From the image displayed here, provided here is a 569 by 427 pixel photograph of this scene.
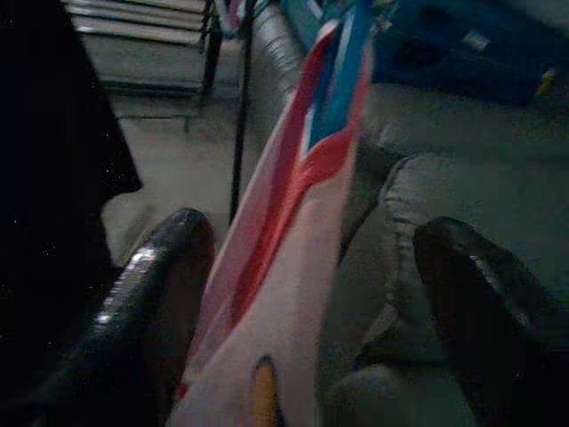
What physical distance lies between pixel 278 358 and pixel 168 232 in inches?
1.55

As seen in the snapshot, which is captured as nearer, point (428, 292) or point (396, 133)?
point (428, 292)

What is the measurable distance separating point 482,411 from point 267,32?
38.35 inches

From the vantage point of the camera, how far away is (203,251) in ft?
0.304

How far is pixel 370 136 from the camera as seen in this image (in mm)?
519

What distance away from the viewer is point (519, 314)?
6.0cm

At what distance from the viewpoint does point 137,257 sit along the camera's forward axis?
0.236 ft

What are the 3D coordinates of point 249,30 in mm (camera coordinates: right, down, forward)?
(-67, -335, 675)

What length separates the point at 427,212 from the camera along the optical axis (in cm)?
42.1

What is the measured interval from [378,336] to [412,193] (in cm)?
17.4

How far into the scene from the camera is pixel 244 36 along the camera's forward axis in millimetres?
675

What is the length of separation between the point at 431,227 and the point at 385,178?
0.413 meters

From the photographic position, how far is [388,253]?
16.65 inches

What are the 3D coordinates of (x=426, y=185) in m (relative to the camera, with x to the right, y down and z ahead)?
(0.173, -0.029, 0.440)

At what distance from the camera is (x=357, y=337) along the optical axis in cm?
44.2

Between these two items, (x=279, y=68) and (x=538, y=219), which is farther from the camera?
(x=279, y=68)

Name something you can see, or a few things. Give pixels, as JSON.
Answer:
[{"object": "pink garment", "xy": [293, 231]}]

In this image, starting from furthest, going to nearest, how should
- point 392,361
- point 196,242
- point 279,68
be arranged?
1. point 279,68
2. point 392,361
3. point 196,242
